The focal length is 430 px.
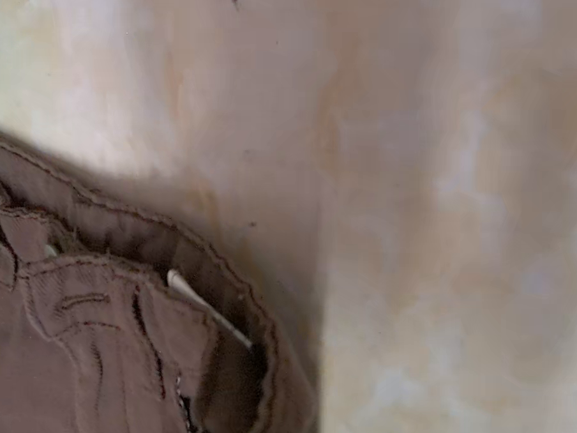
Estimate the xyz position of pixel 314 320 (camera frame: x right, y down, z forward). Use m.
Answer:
(0.007, 0.030, 0.134)

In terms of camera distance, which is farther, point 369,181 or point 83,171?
point 83,171

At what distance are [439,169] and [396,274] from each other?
2.8cm

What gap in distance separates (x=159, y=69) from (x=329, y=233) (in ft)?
0.237

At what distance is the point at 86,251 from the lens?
16.3cm

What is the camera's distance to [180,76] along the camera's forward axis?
0.430 ft

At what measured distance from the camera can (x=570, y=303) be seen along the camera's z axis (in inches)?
3.95

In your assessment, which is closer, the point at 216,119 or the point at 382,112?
the point at 382,112

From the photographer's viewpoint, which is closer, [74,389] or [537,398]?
[537,398]

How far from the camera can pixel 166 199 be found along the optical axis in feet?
0.494

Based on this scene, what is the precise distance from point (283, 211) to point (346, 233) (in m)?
0.020

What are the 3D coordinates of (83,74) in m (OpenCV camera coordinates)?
(-0.077, -0.049, 0.152)

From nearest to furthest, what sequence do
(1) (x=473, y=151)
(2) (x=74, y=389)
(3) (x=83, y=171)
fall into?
(1) (x=473, y=151), (3) (x=83, y=171), (2) (x=74, y=389)

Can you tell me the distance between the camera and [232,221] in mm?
138

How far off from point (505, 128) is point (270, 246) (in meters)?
0.068

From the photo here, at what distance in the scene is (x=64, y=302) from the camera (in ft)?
0.553

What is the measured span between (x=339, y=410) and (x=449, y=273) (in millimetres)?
59

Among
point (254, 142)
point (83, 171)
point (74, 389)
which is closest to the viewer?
point (254, 142)

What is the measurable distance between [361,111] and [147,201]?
0.285 ft

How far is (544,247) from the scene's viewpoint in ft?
0.325

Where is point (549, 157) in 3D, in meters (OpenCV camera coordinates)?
(0.051, -0.011, 0.094)

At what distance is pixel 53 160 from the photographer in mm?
177

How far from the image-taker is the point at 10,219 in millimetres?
178
